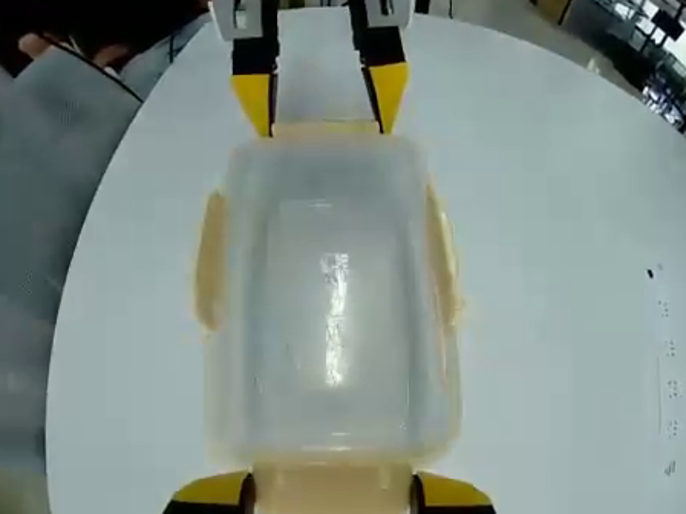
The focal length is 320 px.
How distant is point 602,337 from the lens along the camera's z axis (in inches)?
8.01

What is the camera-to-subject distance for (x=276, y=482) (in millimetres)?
94

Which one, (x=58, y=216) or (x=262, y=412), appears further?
(x=58, y=216)

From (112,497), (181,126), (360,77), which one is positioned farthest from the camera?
(360,77)

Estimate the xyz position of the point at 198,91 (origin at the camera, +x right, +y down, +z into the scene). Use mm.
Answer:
(-165, -208, 323)

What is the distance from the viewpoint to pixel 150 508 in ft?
0.457

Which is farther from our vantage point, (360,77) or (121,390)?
(360,77)

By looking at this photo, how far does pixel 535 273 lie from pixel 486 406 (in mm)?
113

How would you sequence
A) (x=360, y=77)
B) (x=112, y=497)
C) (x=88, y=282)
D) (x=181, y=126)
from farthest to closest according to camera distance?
1. (x=360, y=77)
2. (x=181, y=126)
3. (x=88, y=282)
4. (x=112, y=497)

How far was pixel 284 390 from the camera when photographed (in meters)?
0.180

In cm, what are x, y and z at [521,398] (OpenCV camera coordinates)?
(12.6, 9.1, 18.3)

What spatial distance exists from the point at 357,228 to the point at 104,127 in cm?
40.2

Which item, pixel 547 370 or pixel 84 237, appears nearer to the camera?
pixel 547 370

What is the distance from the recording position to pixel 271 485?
9.3 centimetres

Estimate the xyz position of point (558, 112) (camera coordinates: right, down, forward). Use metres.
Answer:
(0.289, -0.214, 0.338)

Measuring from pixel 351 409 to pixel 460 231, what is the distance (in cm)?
15.2

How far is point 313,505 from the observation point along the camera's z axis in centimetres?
9.2

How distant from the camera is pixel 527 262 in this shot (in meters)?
0.229

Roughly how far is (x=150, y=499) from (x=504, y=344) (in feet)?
0.891

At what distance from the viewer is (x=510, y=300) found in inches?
8.42

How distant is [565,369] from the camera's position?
19.2cm

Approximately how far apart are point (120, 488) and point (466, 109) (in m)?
0.468

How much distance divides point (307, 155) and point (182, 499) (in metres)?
0.252
